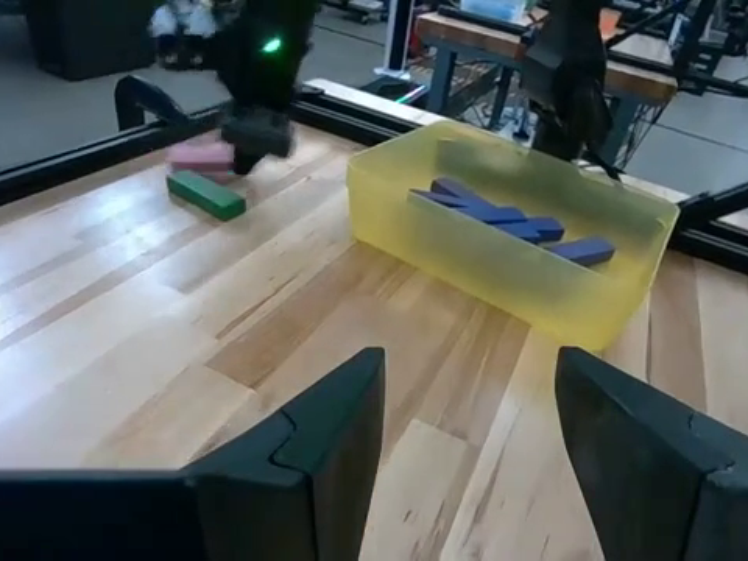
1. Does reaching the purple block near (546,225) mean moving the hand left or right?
right
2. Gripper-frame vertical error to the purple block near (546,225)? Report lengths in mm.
down: 58
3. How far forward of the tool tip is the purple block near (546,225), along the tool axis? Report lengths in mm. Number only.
388
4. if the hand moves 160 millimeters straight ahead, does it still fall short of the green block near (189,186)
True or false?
True.
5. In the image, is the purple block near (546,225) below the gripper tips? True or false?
False.
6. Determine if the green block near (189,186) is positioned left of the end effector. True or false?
True.
